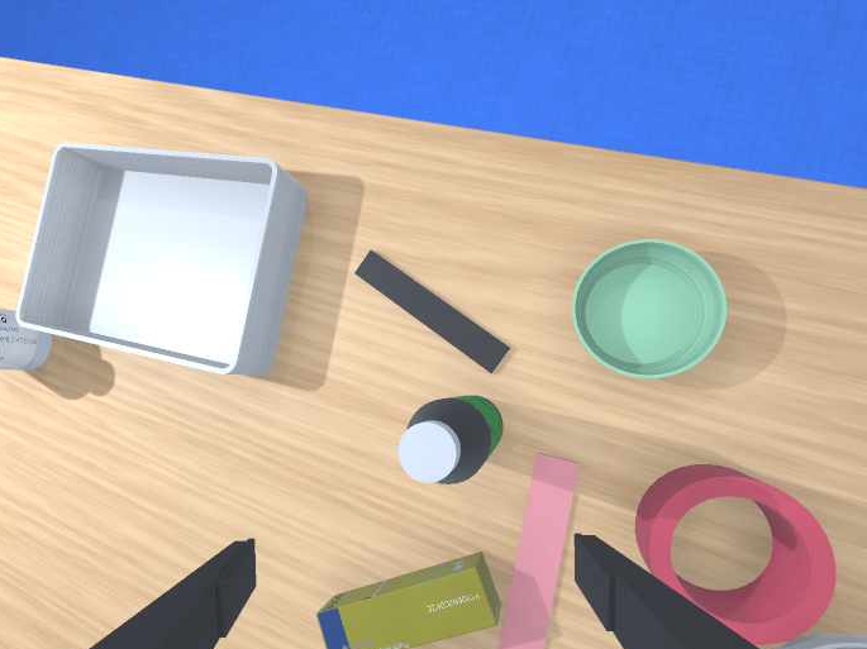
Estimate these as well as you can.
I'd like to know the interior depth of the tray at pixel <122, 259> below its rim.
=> approximately 5.0 cm
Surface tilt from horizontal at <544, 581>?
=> approximately 0°
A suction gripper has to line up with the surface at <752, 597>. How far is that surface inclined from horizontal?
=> approximately 90°
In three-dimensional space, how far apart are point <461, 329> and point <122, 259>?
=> approximately 37.9 cm
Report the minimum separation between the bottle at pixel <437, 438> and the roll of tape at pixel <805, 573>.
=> approximately 11.1 cm
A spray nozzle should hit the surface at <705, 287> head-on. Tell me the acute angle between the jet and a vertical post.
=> approximately 70°
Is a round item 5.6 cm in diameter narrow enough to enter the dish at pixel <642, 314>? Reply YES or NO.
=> YES
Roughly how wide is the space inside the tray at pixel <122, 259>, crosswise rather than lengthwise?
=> approximately 18.1 cm
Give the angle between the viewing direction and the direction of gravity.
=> approximately 15°
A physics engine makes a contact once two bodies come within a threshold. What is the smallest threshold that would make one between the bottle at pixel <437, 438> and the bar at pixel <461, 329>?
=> approximately 2.1 cm
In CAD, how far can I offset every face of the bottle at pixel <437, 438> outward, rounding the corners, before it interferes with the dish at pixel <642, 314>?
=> approximately 8.2 cm
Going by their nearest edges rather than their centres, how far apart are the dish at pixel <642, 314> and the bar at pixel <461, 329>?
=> approximately 5.4 cm
